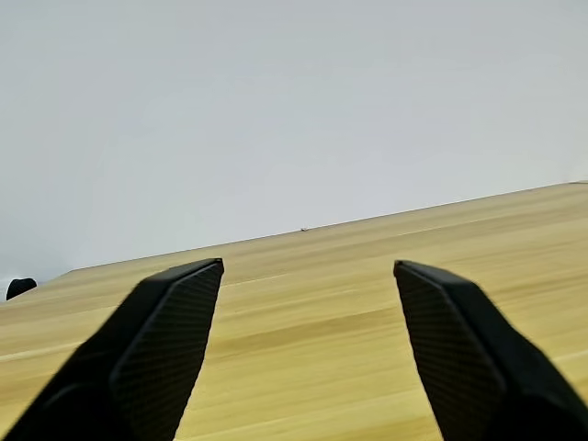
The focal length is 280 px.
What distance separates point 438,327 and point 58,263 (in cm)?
97.5

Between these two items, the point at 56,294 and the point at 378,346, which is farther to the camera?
the point at 56,294

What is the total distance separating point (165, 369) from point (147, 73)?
0.78 m

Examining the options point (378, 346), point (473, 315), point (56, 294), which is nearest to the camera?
point (473, 315)

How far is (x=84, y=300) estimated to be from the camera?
1.719 ft

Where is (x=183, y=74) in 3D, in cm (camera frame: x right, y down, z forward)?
(-27.0, -38.5, 65.6)

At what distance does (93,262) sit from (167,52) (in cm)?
57.2

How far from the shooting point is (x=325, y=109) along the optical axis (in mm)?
703

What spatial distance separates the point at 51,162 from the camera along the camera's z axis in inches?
26.83

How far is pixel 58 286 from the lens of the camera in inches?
24.92

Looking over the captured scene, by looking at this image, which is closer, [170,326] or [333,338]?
[170,326]

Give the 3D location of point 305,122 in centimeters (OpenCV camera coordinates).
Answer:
(1.8, -29.6, 70.8)

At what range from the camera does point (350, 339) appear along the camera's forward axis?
0.30 meters

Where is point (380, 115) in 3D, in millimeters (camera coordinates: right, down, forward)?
(212, -317, 715)

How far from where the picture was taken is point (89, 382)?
4.8 cm

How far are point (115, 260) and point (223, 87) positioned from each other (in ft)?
1.78

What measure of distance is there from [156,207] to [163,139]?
0.570 feet

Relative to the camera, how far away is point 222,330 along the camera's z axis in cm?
35.2

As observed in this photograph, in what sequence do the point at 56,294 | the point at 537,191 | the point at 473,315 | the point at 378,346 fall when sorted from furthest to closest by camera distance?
the point at 537,191 > the point at 56,294 > the point at 378,346 > the point at 473,315

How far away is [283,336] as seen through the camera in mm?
321

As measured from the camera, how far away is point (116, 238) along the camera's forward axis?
2.465ft

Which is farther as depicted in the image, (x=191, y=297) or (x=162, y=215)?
(x=162, y=215)

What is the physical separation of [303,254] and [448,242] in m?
0.29
